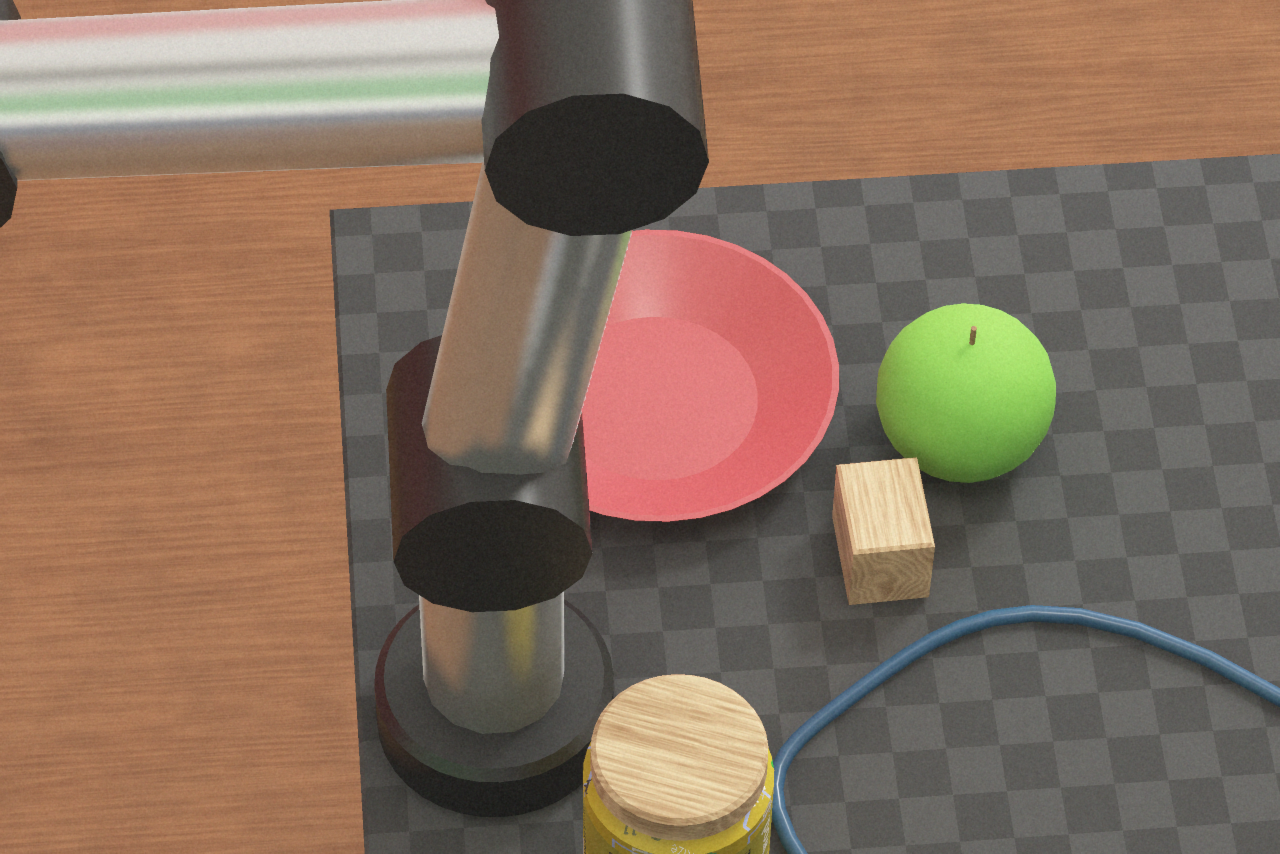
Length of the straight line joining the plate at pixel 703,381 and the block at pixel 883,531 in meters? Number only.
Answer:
0.13
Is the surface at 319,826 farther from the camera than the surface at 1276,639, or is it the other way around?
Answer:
surface at 319,826
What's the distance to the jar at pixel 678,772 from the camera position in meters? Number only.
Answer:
1.61
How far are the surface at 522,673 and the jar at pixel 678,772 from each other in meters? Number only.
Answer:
0.10
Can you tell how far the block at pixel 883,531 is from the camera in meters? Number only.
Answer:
1.77
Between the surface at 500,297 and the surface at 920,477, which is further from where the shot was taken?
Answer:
surface at 920,477
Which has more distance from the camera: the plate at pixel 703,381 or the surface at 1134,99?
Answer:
surface at 1134,99
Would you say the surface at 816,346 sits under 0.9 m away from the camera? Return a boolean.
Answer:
false
